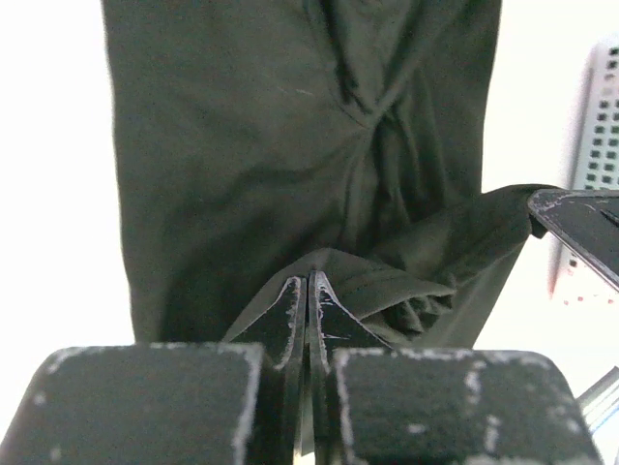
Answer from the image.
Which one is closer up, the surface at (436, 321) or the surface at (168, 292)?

The surface at (168, 292)

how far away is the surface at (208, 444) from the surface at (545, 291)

43.4 cm

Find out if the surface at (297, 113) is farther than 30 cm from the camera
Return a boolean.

False

